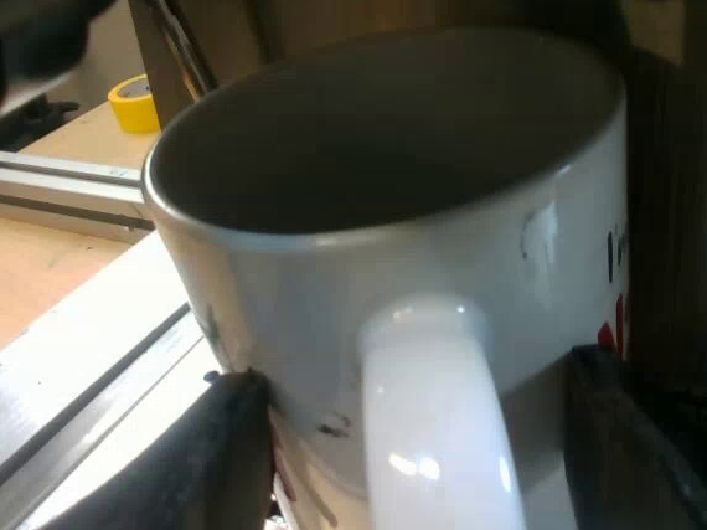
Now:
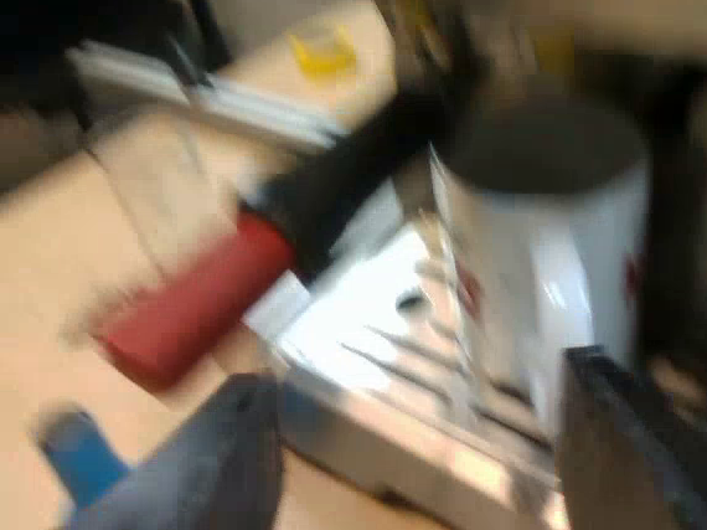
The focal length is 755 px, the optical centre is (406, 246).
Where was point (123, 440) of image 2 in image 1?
out of view
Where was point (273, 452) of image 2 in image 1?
on the gripper
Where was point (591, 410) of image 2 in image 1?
on the gripper
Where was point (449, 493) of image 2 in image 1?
out of view
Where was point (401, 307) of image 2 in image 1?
hidden
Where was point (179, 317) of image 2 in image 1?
out of view
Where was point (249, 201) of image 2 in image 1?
out of view
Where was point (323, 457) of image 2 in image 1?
out of view
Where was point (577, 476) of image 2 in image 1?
on the gripper
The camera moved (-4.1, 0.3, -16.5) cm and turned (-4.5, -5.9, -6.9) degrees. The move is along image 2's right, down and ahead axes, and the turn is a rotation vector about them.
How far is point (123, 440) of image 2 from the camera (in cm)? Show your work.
In image 1: out of view, so can't triangulate
Depth ≈ 41.5 cm
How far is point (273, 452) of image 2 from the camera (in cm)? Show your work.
In image 1: it moves with the camera, so can't triangulate
Depth ≈ 12.0 cm
